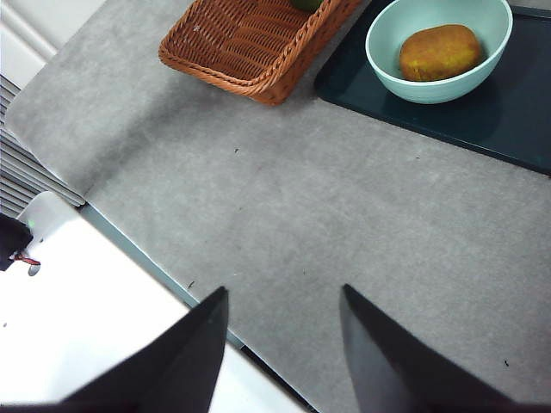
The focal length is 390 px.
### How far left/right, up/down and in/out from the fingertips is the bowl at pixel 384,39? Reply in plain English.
98 mm right, 86 mm up and 305 mm forward in the hand's frame.

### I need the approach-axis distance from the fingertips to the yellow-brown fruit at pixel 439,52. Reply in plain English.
That'd be 261 mm.

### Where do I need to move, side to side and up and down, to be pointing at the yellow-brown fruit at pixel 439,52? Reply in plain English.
Correction is 136 mm right and 74 mm up.

